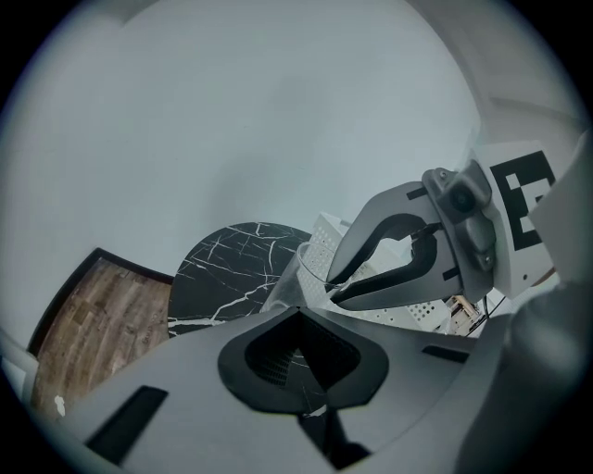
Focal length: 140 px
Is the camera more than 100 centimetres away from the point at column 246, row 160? Nope.
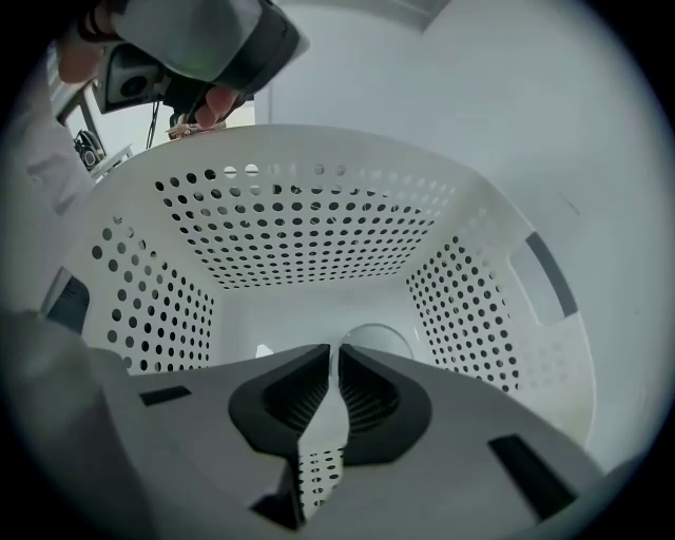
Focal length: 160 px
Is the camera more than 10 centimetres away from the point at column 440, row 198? Yep.
